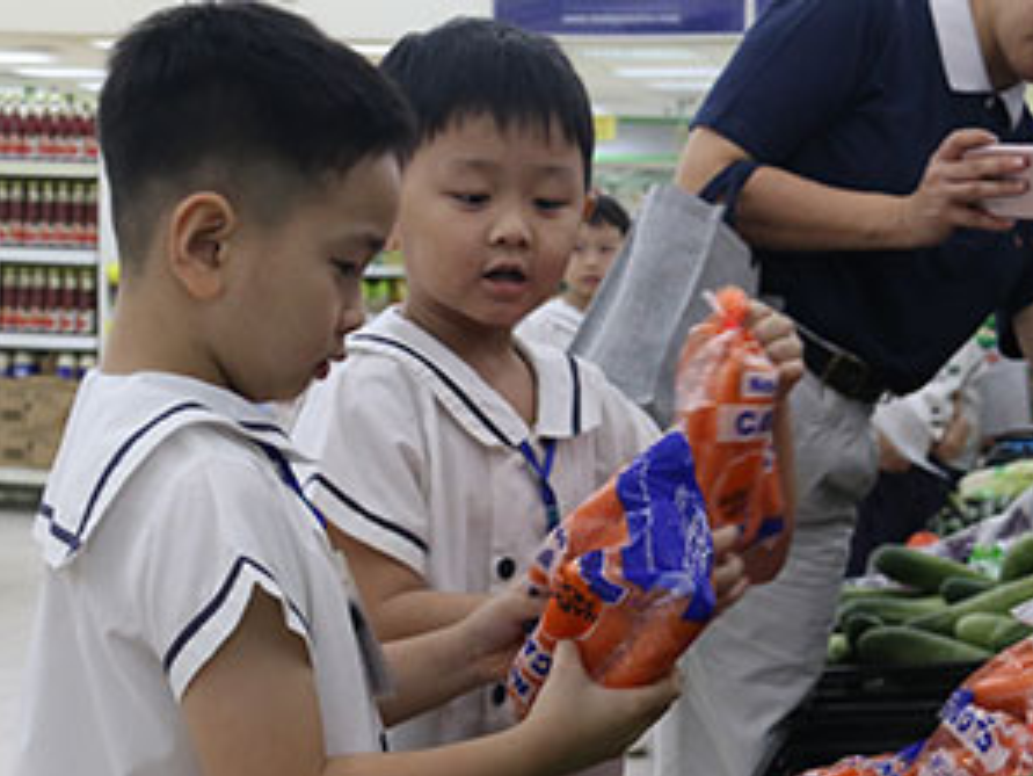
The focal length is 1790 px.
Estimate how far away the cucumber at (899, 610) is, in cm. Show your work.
Edge pixels: (842, 604), (946, 607)
True span ≈ 17.4 cm
Apparent span = √((946 - 842)² + (607 - 604)²) = 104 px
Distance = focal length × true span / apparent span = 1790 × 17.4 / 104 = 299.5 cm
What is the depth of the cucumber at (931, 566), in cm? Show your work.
Edge pixels: (875, 553), (982, 587)
True span ≈ 21.0 cm
Apparent span = √((982 - 875)² + (587 - 553)²) = 112 px
Distance = focal length × true span / apparent span = 1790 × 21.0 / 112 = 335.6 cm
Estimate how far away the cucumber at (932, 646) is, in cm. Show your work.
Edge pixels: (854, 644), (992, 652)
True span ≈ 19.5 cm
Apparent span = √((992 - 854)² + (652 - 644)²) = 138 px
Distance = focal length × true span / apparent span = 1790 × 19.5 / 138 = 252.9 cm
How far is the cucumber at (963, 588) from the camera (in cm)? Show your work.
Edge pixels: (940, 596), (990, 580)
True span ≈ 9.1 cm
Apparent span = √((990 - 940)² + (596 - 580)²) = 52 px
Distance = focal length × true span / apparent span = 1790 × 9.1 / 52 = 313.2 cm
